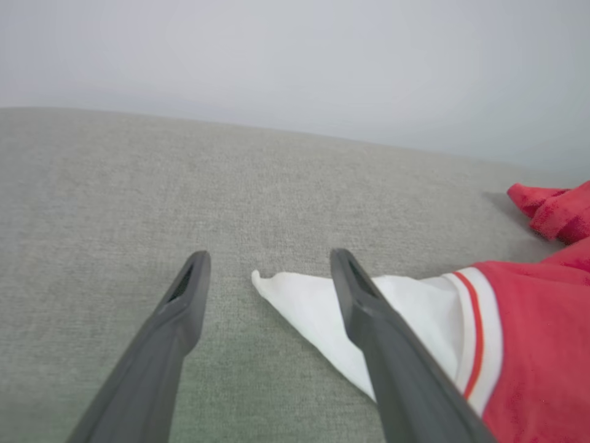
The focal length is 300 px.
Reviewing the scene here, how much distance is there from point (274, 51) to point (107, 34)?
0.193m

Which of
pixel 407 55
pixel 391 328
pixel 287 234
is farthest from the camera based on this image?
pixel 407 55

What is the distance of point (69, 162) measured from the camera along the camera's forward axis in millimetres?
224

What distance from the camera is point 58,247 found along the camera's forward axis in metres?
0.172

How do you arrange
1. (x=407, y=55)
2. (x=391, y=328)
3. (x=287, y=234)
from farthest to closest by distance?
(x=407, y=55)
(x=287, y=234)
(x=391, y=328)

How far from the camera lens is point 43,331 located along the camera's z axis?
5.58 inches

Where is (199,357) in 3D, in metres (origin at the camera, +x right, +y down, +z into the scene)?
(-0.048, 0.068, 0.150)

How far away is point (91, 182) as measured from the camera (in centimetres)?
21.3

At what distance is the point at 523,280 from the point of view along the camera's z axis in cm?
17.1

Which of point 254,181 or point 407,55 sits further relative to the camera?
point 407,55

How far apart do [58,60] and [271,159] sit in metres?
0.308

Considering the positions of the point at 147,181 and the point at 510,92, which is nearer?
the point at 147,181

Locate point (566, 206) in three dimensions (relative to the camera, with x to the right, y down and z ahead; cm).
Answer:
(21.8, -1.2, 25.3)

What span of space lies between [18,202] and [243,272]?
0.535 feet

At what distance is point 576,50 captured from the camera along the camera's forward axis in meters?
0.386

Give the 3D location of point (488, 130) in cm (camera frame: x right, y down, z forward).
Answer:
(29.1, -13.7, 47.2)

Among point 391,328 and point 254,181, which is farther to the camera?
point 254,181

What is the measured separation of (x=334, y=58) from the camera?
37.4cm

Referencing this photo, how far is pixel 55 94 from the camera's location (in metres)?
0.370

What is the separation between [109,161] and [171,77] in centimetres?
19.1

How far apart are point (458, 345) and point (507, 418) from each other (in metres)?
0.036

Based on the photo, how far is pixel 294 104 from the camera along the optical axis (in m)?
0.417

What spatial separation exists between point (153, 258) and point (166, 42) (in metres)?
0.286
